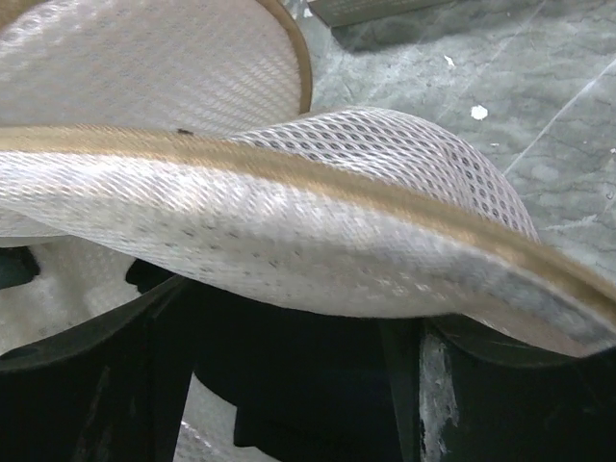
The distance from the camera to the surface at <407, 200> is 75 mm.
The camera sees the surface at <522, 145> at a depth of 183 mm.
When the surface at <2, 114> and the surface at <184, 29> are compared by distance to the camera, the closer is the surface at <2, 114>.
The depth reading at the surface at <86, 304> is 133 mm.
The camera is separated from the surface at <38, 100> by 104 mm.
